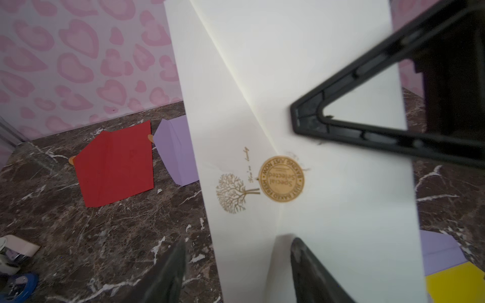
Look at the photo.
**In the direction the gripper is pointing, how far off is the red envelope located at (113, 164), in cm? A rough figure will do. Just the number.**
28

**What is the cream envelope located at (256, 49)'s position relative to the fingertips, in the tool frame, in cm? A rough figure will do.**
right 1, up 9, forward 4

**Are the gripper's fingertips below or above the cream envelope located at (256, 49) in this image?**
below

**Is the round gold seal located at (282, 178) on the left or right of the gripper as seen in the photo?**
right

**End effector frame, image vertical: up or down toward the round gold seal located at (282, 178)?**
up

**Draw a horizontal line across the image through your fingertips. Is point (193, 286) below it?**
yes

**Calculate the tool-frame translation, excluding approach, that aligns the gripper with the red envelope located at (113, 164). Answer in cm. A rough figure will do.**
left 29, down 12

